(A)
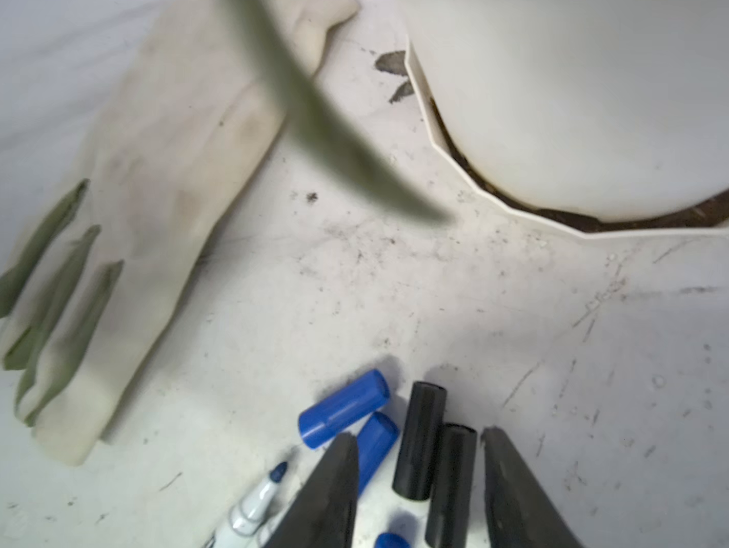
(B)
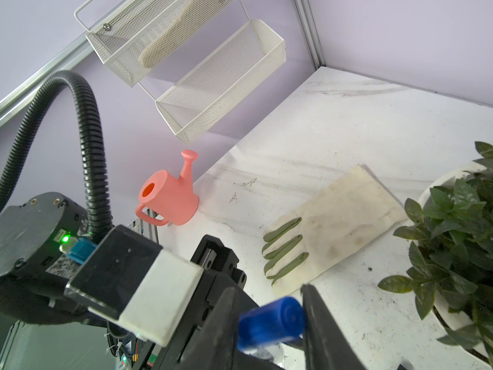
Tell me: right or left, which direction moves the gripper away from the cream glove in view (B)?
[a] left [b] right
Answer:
[a]
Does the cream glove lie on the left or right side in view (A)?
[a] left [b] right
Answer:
[a]
